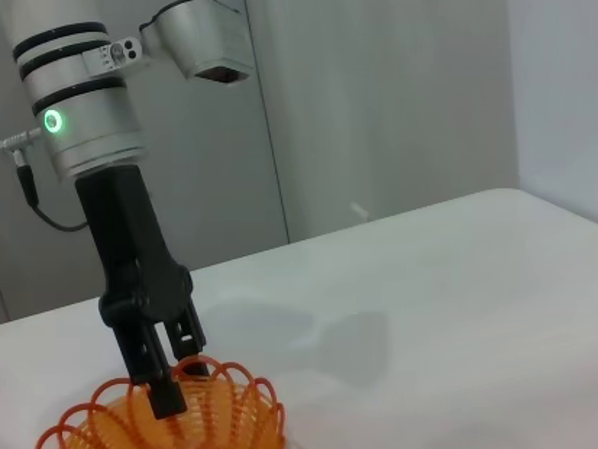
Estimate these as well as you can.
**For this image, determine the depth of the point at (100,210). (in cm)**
46.6

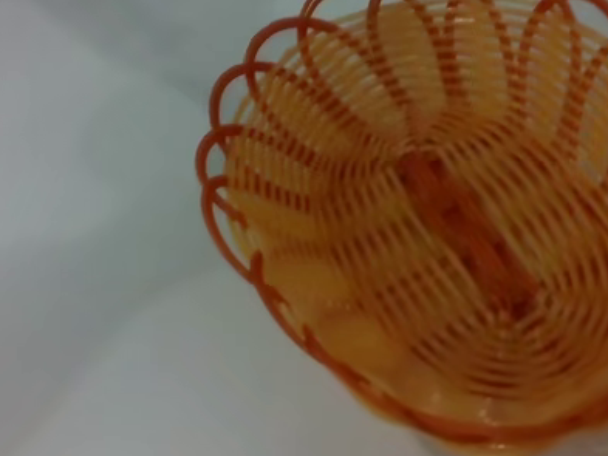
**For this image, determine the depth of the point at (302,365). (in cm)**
29.4

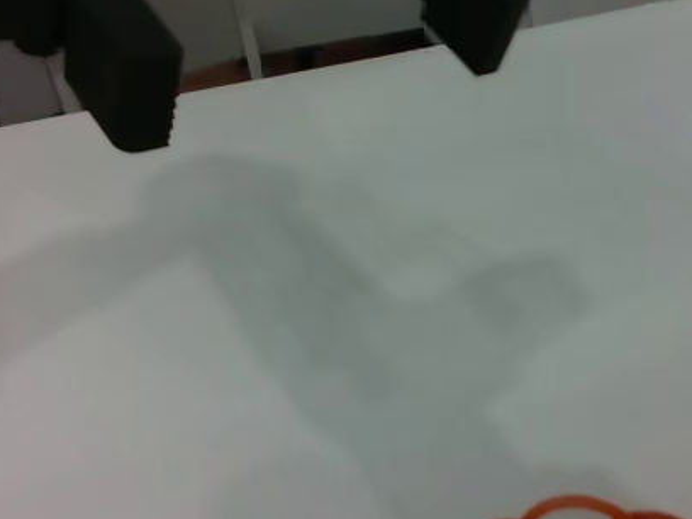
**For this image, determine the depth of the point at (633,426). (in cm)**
39.2

